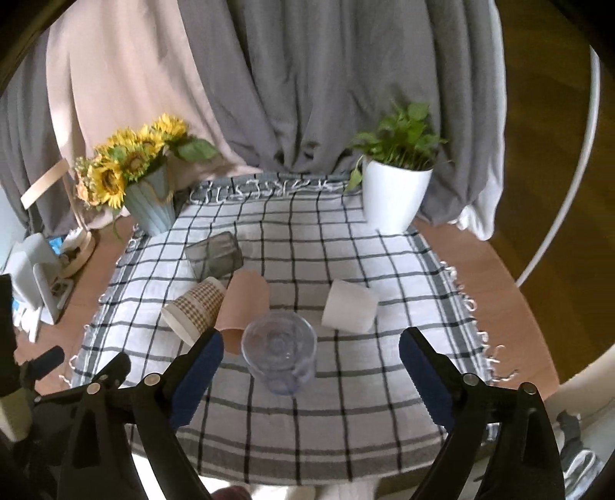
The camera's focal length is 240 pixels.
Question: What's the depth of the checked cloth seen at (384, 269) in this frame?
Answer: Approximately 409 mm

Question: Find how much deeper the spot at pixel (295, 225) is than the spot at pixel (276, 461) in this image.
Answer: Approximately 300 mm

Question: Which is closer: the spot at pixel (304, 269), the spot at pixel (330, 207)?
Answer: The spot at pixel (304, 269)

Question: What's the distance from my viewpoint to the spot at pixel (125, 229)?
Answer: Approximately 535 mm

Question: How far back from the lens is the spot at pixel (323, 87)?
Answer: Approximately 368 mm

Question: Range to the spot at pixel (409, 94)?
Answer: Approximately 364 mm

Question: Work out how far the checked cloth seen at (384, 269) is from the spot at pixel (304, 269).
Answer: Approximately 143 mm

